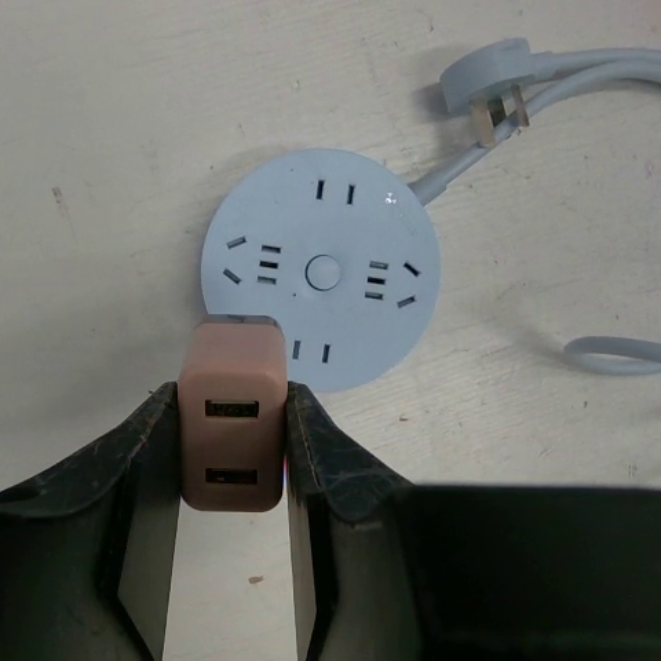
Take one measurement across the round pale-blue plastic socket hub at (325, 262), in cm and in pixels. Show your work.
Actual size ≈ 9.8 cm
Edges: (235, 188), (418, 339)
Size in the image = √((418 − 235)² + (339 − 188)²) = 237 px
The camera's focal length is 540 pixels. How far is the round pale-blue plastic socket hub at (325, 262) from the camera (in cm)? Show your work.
Distance from the camera = focal length × actual size / size in the image = 540 × 9.8 / 237 = 22.3 cm
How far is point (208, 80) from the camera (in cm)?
23.9
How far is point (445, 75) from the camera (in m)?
0.229
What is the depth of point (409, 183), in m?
0.246
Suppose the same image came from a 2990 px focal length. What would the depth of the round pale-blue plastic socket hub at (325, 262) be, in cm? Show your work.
Distance from the camera = focal length × actual size / size in the image = 2990 × 9.8 / 237 = 123.6 cm
